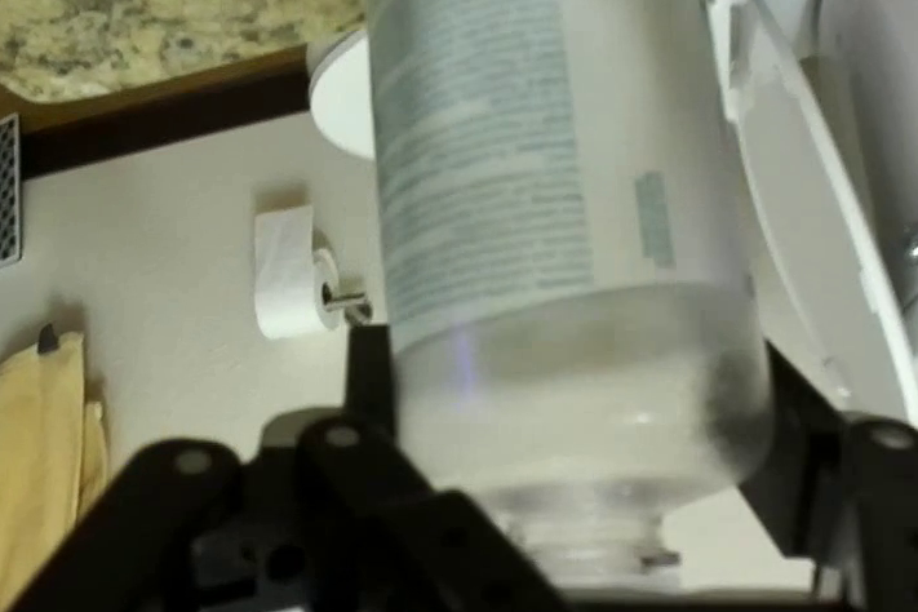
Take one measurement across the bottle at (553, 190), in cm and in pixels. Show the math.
Actual size ≈ 5.5 cm
Opposite edges: (380, 207), (740, 173)
Size in pixels = √((740 − 380)² + (207 − 173)²) = 362 px
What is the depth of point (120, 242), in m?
1.677
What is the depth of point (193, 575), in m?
0.104
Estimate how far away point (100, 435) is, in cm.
153.3
